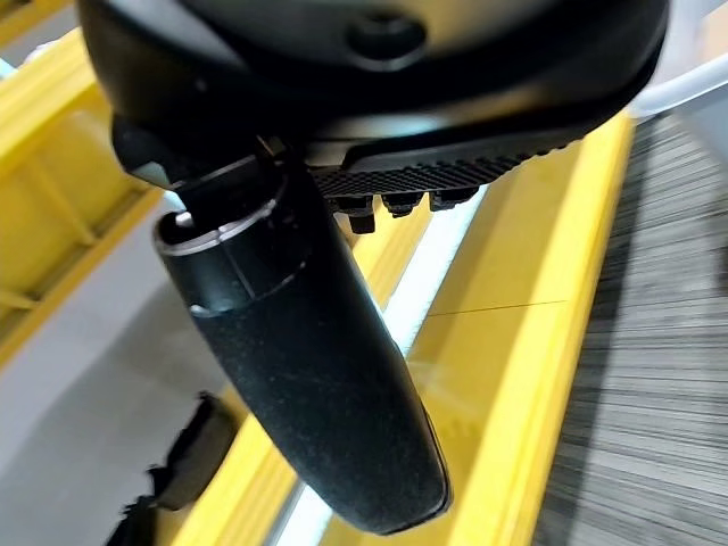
I'd like the distance from the camera to point <688, 302>.
A: 663 mm
B: 1452 mm
A
what depth is point <430, 495> at
A: 23 mm
B: 11 mm
C: 46 mm
D: 95 mm
D
Tell me how far into the scene point <107, 105> sits, measured from the camera.
A: 750 mm
B: 1523 mm
C: 370 mm
D: 182 mm
C
Which one is deeper in the image, point <589, 362> or point <274, 339>?
A: point <589, 362>
B: point <274, 339>
A
what is distance of point <435, 178> to the camera
A: 33 mm
B: 77 mm
C: 50 mm
D: 118 mm
B
What's the camera depth reading for point <650, 305>?
A: 720 mm
B: 1128 mm
C: 1766 mm
A
